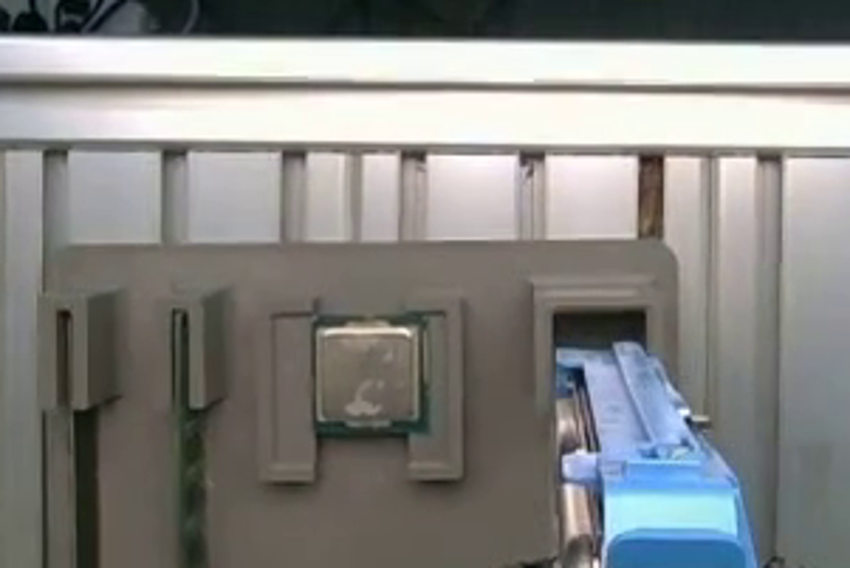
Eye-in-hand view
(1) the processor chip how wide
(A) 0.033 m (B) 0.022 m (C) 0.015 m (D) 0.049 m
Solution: (A)
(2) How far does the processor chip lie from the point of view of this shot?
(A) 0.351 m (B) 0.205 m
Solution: (A)
